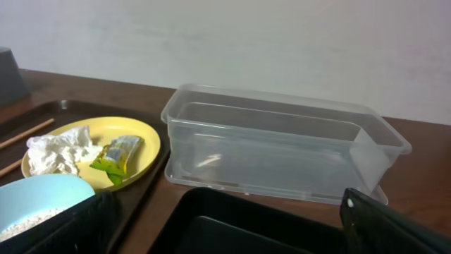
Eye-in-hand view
Operator: I want to know the distance between the gripper fingertips and the blue bowl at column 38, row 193. A rough figure will do.
Robot: about 0.26m
Operator: From the wrist camera, does the yellow plate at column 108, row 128 show up left or right of the gripper?
Robot: left
Operator: How far must the jaws travel forward to reach the level of the yellow plate? A rough figure will do.
Robot: about 0.30m
